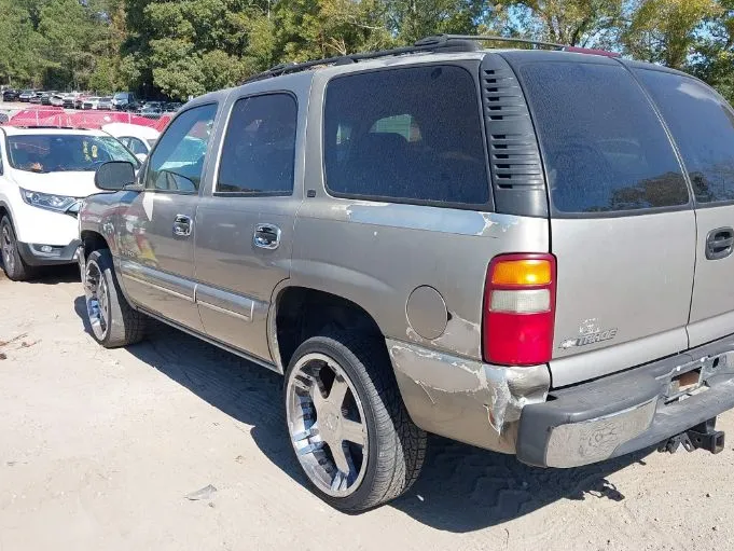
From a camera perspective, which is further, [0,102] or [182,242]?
[0,102]

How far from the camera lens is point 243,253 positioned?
366 cm

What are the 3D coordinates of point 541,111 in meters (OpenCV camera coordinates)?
(0.66, -0.61, 2.61)

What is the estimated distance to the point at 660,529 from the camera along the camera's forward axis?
10.1 ft

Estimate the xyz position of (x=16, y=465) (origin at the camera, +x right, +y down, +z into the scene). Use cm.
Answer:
(-189, 102, 376)

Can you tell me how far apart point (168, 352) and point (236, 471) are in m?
2.23

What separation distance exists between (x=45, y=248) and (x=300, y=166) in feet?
17.4

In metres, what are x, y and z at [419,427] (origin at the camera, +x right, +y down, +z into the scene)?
(0.22, 0.64, 2.93)

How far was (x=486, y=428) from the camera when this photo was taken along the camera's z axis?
2591 millimetres

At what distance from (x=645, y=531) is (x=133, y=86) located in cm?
5982

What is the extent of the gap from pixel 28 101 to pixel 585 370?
253 feet

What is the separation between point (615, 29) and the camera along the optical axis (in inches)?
937

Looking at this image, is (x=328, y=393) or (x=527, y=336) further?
(x=328, y=393)

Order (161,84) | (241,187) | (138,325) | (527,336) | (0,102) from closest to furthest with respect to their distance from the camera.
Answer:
(527,336) < (241,187) < (138,325) < (161,84) < (0,102)

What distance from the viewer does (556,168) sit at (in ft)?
8.34

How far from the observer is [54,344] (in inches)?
232

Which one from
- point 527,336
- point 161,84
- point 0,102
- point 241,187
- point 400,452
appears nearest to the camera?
point 527,336

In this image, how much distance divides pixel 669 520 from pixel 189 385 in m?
3.20

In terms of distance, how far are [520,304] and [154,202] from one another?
9.72 feet

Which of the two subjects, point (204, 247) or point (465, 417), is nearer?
point (465, 417)

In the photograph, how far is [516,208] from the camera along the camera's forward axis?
246 centimetres

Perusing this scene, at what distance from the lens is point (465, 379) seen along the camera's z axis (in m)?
2.59

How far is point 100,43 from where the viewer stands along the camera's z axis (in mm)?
77758
